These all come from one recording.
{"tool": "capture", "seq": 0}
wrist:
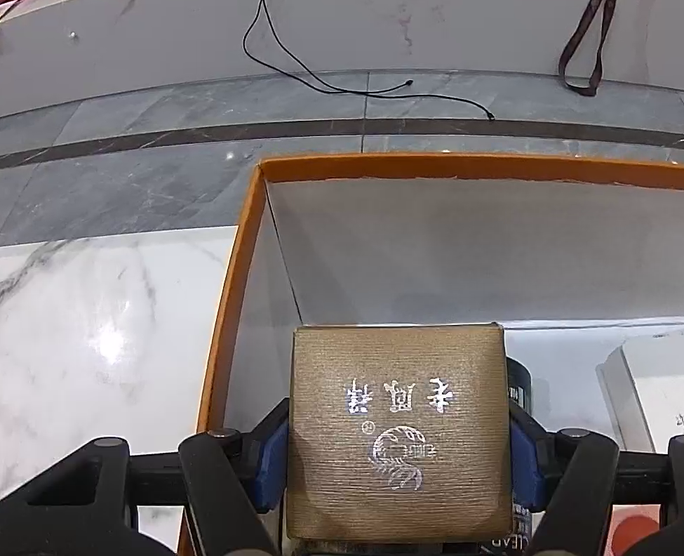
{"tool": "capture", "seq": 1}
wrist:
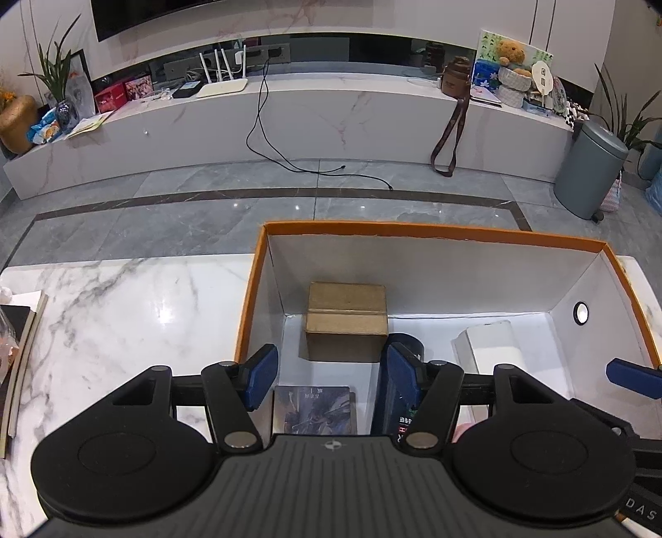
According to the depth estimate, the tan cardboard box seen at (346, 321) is 21.1 cm from the camera.
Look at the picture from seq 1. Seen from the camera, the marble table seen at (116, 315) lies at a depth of 27.8 cm.
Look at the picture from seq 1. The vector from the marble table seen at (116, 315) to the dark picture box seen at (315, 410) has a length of 24.2 cm.
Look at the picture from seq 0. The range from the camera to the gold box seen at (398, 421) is 12.1 cm.
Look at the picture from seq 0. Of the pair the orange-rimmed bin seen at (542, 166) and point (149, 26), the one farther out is point (149, 26).
